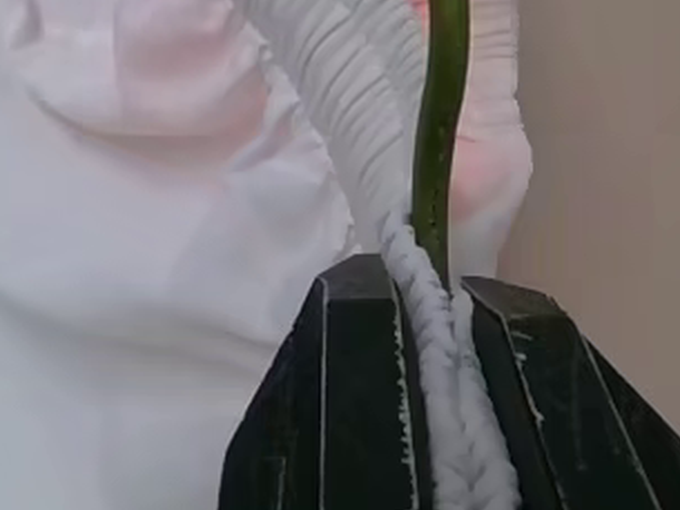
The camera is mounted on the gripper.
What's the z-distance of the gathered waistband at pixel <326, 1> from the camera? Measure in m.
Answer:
0.104 m
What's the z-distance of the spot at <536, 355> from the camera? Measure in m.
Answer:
0.070 m
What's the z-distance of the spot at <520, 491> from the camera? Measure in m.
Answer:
0.063 m
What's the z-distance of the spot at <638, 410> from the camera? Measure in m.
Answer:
0.068 m
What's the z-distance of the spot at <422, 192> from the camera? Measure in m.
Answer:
0.086 m
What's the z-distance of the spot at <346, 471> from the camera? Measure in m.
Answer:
0.060 m
